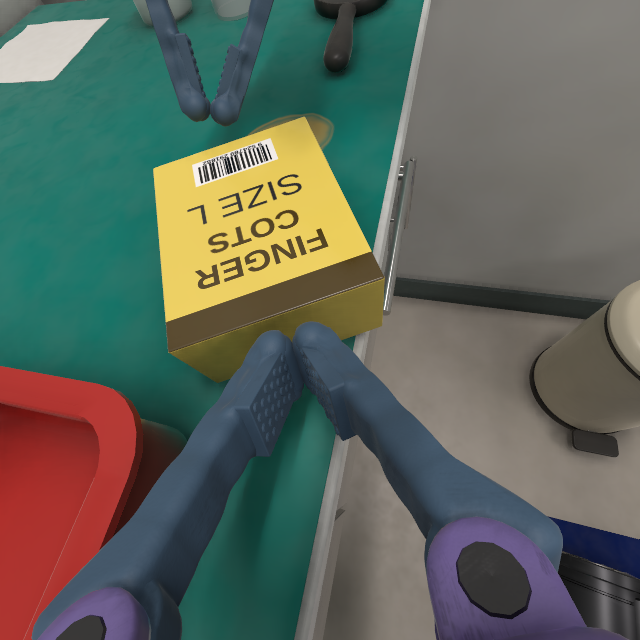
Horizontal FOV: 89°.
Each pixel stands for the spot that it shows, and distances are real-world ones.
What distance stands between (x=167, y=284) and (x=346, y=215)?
0.307 feet

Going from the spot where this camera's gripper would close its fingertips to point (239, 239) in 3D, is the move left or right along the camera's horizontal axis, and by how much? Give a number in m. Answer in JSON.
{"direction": "left", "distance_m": 0.032}

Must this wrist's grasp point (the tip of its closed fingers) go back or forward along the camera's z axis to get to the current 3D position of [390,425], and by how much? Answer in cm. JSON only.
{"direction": "back", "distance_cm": 5.7}

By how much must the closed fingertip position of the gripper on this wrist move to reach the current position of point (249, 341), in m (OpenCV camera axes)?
(-0.024, -0.004, 0.018)

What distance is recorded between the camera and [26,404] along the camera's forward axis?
0.13m

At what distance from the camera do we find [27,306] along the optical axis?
0.23m

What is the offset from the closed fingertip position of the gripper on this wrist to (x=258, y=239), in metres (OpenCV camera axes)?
(-0.022, -0.054, 0.026)

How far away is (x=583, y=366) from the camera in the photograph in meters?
0.68

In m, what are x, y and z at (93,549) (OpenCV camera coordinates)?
(-0.071, 0.071, 0.101)

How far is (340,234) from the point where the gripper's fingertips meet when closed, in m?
0.06

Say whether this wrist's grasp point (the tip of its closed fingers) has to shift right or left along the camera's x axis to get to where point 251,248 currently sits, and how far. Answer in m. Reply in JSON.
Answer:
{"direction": "left", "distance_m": 0.025}

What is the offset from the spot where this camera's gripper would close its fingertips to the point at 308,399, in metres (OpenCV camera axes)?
(0.003, 0.028, 0.038)

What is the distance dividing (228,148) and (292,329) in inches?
4.91

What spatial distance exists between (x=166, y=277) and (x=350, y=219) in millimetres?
95

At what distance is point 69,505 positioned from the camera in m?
0.16

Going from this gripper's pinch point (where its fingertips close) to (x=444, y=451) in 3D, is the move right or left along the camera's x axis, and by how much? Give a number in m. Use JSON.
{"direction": "right", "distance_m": 0.035}

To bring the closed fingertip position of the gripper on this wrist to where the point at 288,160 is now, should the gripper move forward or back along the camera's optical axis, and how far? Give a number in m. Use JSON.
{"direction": "forward", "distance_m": 0.050}

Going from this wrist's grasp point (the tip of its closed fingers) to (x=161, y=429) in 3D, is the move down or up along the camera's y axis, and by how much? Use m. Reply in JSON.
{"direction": "down", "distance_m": 0.037}

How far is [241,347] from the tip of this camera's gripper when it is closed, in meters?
0.04

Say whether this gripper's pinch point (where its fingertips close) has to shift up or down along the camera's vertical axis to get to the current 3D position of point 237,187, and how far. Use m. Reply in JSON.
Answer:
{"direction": "up", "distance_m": 0.088}
